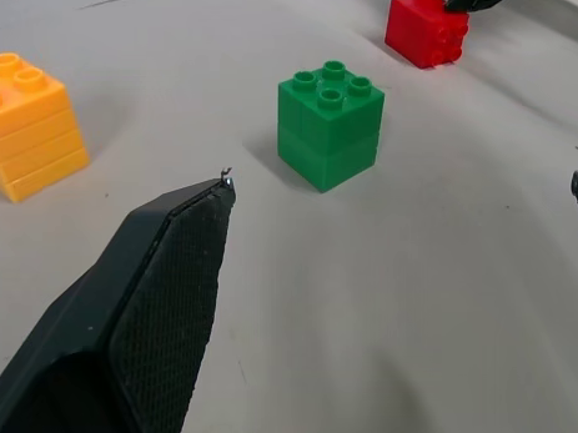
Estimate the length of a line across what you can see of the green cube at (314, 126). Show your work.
Real size ≈ 4.2 cm
Edges: (277, 126), (380, 126)
Size in the image = 380 − 277 = 103 px
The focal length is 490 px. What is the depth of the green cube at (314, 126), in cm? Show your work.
Distance = focal length × real size / size in the image = 490 × 4.2 / 103 = 20.0 cm
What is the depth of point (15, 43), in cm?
26.3
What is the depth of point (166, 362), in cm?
6.9
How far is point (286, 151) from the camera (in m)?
0.209
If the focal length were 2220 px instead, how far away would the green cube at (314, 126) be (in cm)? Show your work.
Distance = focal length × real size / size in the image = 2220 × 4.2 / 103 = 90.5 cm
